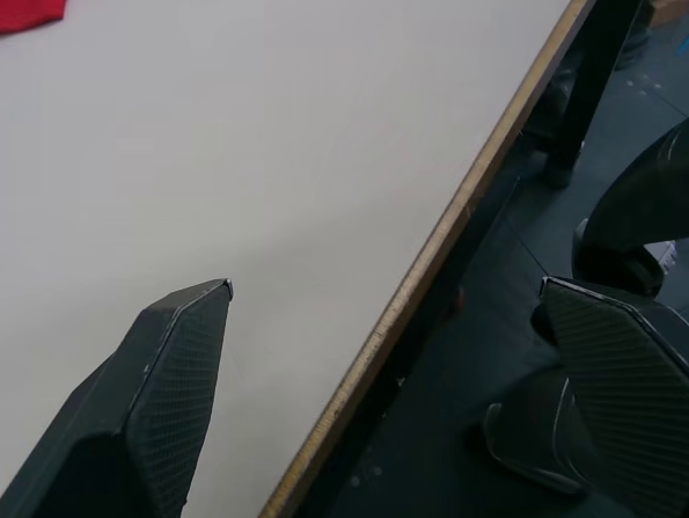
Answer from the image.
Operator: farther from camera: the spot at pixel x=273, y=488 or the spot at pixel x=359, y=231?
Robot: spot at pixel x=359, y=231
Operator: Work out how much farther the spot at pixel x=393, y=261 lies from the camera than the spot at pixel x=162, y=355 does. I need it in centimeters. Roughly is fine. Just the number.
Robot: 8
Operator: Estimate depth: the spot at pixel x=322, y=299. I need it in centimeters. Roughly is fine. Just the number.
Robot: 15
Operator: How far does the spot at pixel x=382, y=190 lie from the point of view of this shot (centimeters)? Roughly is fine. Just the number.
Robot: 16
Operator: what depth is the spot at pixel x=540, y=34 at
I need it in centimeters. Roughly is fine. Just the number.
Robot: 19
